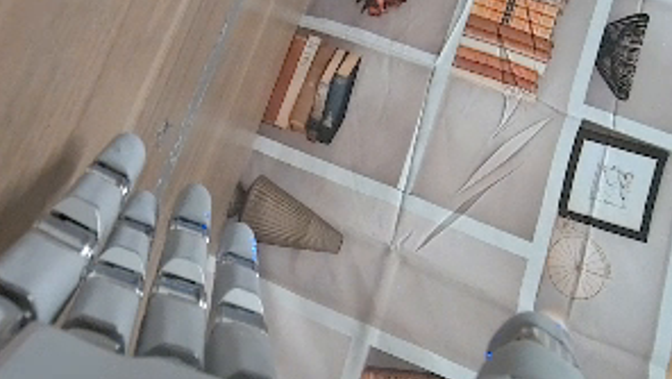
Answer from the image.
The camera sees the point at (389,155) at a depth of 63.3cm.
The camera sees the point at (589,94) at a depth of 69.8cm.
The camera sees the point at (173,80) at a depth of 26.1cm.
The camera sees the point at (139,41) at a depth of 20.5cm.
